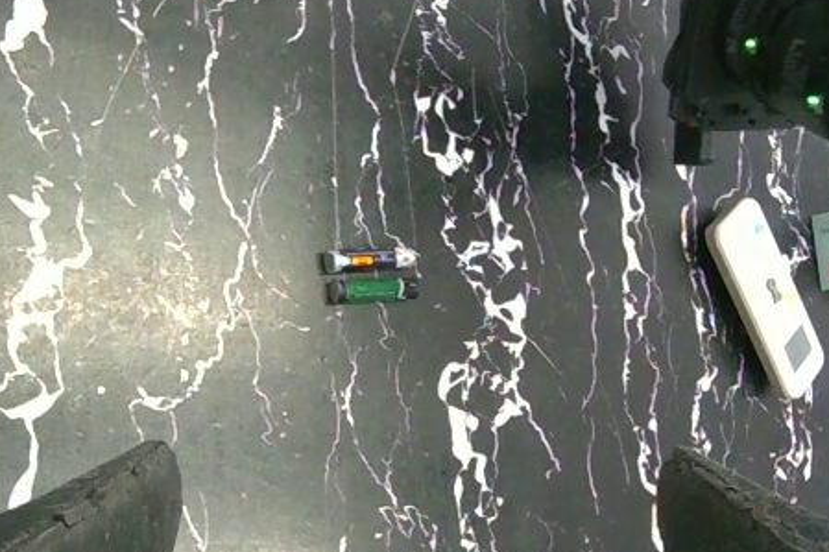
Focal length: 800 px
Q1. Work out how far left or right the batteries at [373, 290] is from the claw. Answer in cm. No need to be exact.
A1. 2 cm to the left

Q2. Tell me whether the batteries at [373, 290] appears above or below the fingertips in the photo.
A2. above

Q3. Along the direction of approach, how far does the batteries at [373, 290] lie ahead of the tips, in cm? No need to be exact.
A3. 17 cm

